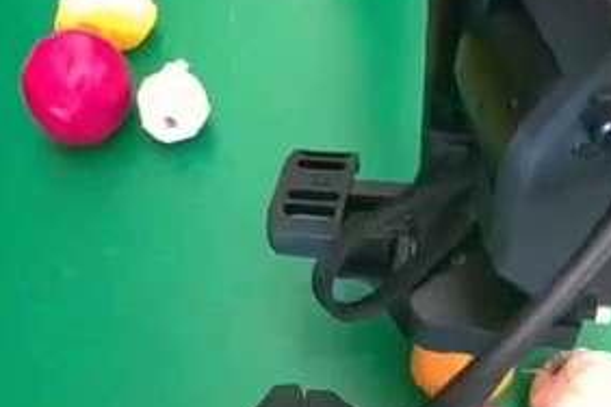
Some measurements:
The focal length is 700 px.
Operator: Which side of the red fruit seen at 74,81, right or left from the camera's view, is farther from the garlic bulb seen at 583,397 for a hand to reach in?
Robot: left
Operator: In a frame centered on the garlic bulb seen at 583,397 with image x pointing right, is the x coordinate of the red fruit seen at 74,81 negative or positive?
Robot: negative
